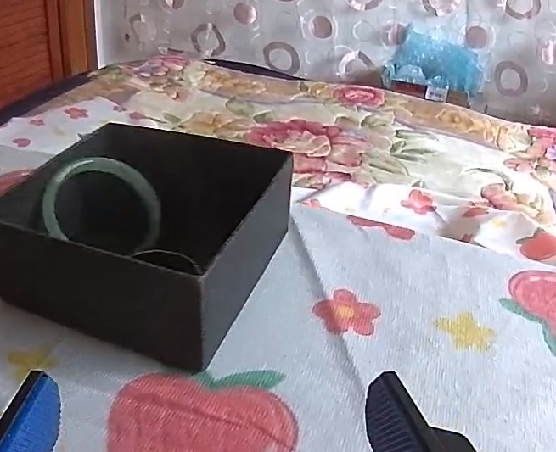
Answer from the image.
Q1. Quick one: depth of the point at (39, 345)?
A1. The camera is separated from the point at (39, 345) by 0.233 meters.

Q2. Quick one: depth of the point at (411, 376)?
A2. The camera is separated from the point at (411, 376) by 0.236 meters.

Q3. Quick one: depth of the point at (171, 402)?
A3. The camera is separated from the point at (171, 402) by 0.213 meters.

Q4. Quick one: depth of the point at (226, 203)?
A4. The camera is separated from the point at (226, 203) by 0.319 meters.

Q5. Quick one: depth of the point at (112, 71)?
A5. The camera is separated from the point at (112, 71) by 1.327 meters.

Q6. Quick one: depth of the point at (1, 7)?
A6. The camera is separated from the point at (1, 7) by 1.050 meters.

